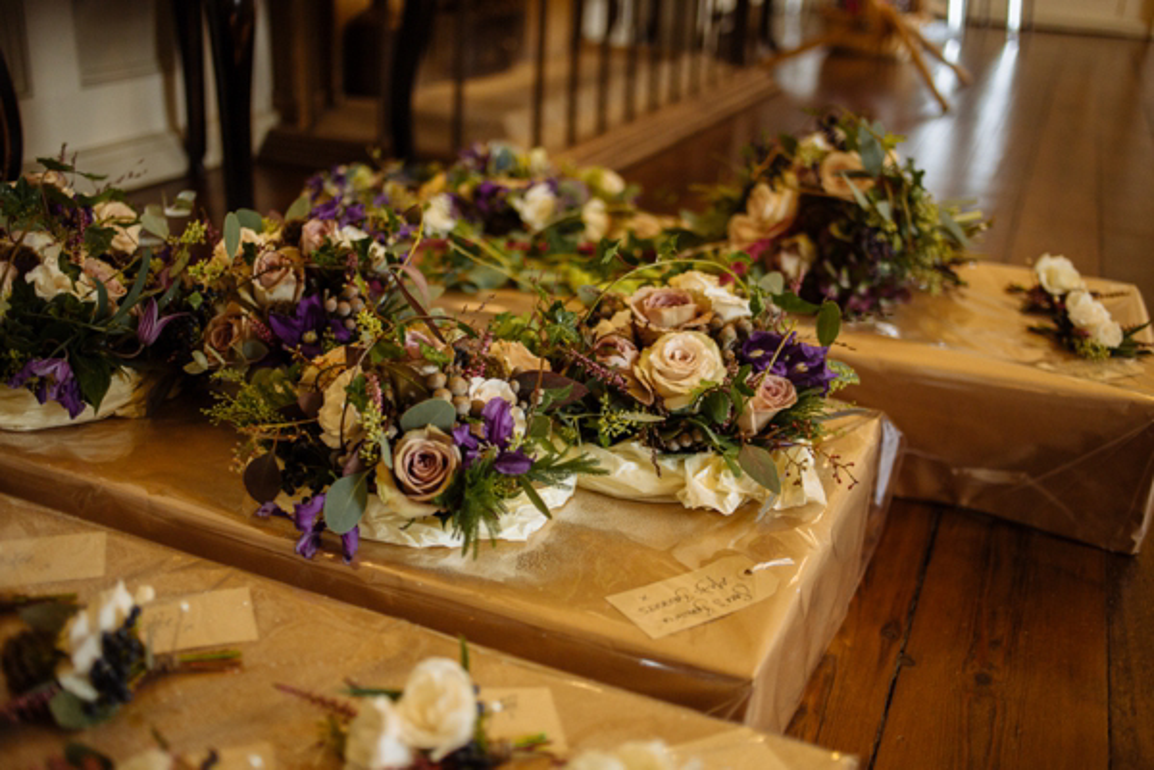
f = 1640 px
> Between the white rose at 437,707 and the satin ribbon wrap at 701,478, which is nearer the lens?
white rose
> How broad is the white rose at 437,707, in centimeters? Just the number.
4.1
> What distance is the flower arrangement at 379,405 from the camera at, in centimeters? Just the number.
99.6
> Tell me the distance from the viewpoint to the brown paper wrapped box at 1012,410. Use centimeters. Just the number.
132.7
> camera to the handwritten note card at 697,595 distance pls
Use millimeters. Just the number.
1028
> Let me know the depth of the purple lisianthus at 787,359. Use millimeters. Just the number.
1125
